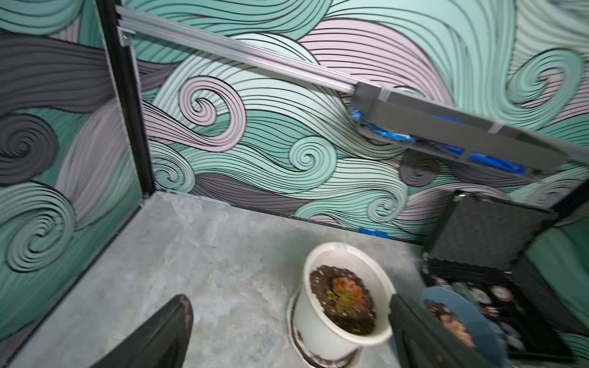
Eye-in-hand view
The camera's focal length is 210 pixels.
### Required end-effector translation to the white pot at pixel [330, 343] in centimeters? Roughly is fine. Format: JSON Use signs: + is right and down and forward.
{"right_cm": 6, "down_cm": 27, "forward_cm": 13}

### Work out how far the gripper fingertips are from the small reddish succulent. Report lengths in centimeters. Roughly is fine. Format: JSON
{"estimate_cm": 32}

